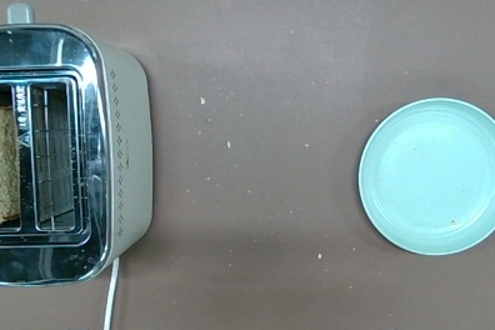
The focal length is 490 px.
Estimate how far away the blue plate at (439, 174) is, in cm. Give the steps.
Actual span ≈ 19.8 cm
Opposite edges: (438, 99), (438, 254)
Span in the image = 254 - 99 = 155 px
Distance = focal length * actual span / span in the image = 490 * 19.8 / 155 = 62.6 cm
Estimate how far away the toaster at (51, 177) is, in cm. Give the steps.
Actual span ≈ 24.3 cm
Opposite edges: (41, 24), (59, 283)
Span in the image = sqrt((59 - 41)^2 + (283 - 24)^2) = 260 px
Distance = focal length * actual span / span in the image = 490 * 24.3 / 260 = 45.8 cm
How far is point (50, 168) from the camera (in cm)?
47.4
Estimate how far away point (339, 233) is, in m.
0.636
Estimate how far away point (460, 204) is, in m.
0.624
